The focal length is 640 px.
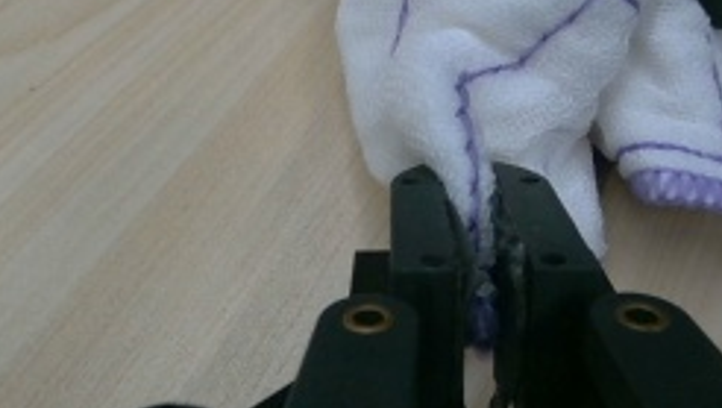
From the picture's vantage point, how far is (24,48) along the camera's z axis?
0.553 feet

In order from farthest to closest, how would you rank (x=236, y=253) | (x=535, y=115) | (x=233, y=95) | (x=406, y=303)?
(x=233, y=95)
(x=236, y=253)
(x=535, y=115)
(x=406, y=303)

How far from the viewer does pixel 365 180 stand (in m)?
0.146

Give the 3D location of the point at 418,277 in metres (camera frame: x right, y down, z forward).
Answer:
(0.007, 0.008, 0.072)

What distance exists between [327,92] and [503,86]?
0.231ft

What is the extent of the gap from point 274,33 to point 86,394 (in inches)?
3.81

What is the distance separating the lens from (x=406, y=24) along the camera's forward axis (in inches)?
4.47

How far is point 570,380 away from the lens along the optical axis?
71 mm

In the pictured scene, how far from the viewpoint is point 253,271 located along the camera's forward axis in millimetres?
135

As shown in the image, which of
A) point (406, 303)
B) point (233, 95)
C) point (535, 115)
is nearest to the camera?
point (406, 303)

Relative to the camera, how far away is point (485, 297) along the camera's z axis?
0.086 meters

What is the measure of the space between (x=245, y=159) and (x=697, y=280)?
0.339 feet

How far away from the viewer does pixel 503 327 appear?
82mm

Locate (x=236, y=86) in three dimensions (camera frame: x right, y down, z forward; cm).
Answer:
(-3.1, -2.9, 16.1)

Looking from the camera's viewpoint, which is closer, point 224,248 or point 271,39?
point 224,248

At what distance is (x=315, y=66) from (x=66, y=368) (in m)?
0.088

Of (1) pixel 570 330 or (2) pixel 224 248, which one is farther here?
(2) pixel 224 248

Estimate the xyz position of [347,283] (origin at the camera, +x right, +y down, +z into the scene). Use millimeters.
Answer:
(-2, 16, 133)

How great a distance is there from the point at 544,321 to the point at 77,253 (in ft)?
0.341

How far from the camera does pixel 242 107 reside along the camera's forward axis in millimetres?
157

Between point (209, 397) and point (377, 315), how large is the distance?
66 mm

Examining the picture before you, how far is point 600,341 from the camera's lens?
6.2cm

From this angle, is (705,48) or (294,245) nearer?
(705,48)
